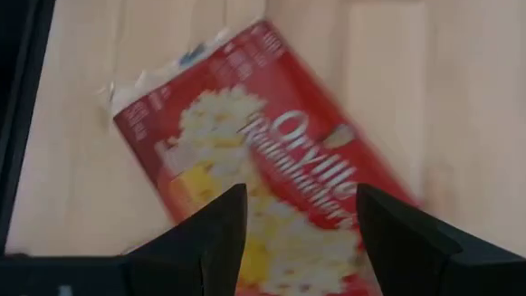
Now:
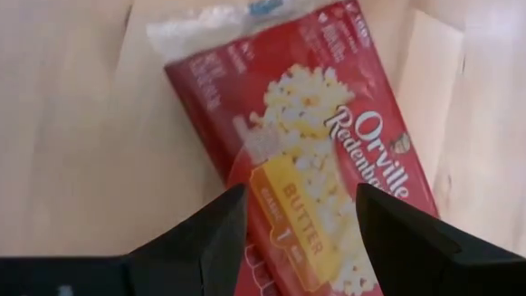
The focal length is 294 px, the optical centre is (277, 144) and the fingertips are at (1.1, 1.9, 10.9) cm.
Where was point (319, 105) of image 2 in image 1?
[230, 118]
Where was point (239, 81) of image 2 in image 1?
[158, 115]
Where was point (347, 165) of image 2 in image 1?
[266, 166]
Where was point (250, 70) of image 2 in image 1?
[166, 105]
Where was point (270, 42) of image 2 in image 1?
[183, 81]
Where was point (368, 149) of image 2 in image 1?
[290, 148]
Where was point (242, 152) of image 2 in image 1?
[162, 169]
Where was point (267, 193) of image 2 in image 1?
[185, 200]
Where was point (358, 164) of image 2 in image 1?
[280, 163]
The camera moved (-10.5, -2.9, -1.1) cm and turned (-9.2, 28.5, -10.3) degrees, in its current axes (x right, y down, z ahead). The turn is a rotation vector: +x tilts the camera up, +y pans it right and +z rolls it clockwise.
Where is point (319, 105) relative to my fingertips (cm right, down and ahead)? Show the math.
Match in image 1: (230, 118)
Lens distortion: small
Without the rotation = (230, 118) rotated by (9.2, -28.5, 10.3) degrees = (59, 30)
Disparity in x = 59 − 319 = -260 px
Pixels from centre = 59 − 277 = -218 px
Depth = (focal length × move right − pixels from centre × move ahead) ÷ disparity = (294 × (-10.5) − (-218) × (-1.1)) ÷ (-260) = (-3087 − 239.8) ÷ (-260) = -3326.8 ÷ (-260) = 12.8 cm
Right of the camera = (x − centre x) × depth ÷ focal length = (319 − 277) × 12.8 ÷ 294 = 1.8 cm
Down from the camera = (y − centre y) × depth ÷ focal length = (105 − 144) × 12.8 ÷ 294 = -1.7 cm
Offset = (right, down, depth) − fingertips = (1.8, -1.7, 12.8) − (1.1, 1.9, 10.9) = (0.7, -3.6, 1.9) cm
Between the fingers? no
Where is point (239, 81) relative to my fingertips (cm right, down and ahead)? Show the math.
Match in image 1: (158, 115)
Lens distortion: small
Without the rotation = (158, 115) rotated by (9.2, -28.5, 10.3) degrees = (-74, -10)
Disparity in x = -74 − 239 = -313 px
Pixels from centre = -74 − 277 = -351 px
Depth = (focal length × move right − pixels from centre × move ahead) ÷ disparity = (294 × (-10.5) − (-351) × (-1.1)) ÷ (-313) = (-3087 − 386.1) ÷ (-313) = -3473.1 ÷ (-313) = 11.1 cm
Right of the camera = (x − centre x) × depth ÷ focal length = (239 − 277) × 11.1 ÷ 294 = -1.4 cm
Down from the camera = (y − centre y) × depth ÷ focal length = (81 − 144) × 11.1 ÷ 294 = -2.4 cm
Offset = (right, down, depth) − fingertips = (-1.4, -2.4, 11.1) − (1.1, 1.9, 10.9) = (-2.5, -4.3, 0.2) cm
Between the fingers? no
